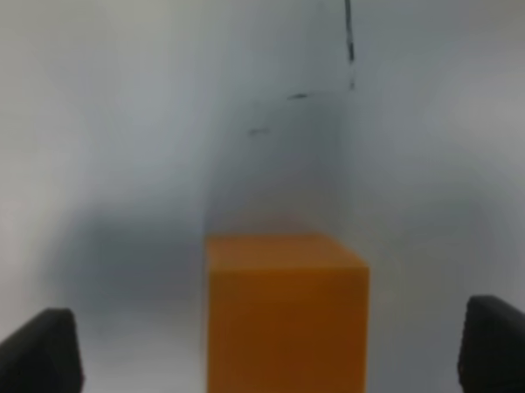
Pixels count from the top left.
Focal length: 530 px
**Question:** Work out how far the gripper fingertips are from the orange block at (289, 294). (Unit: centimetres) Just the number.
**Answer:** 1

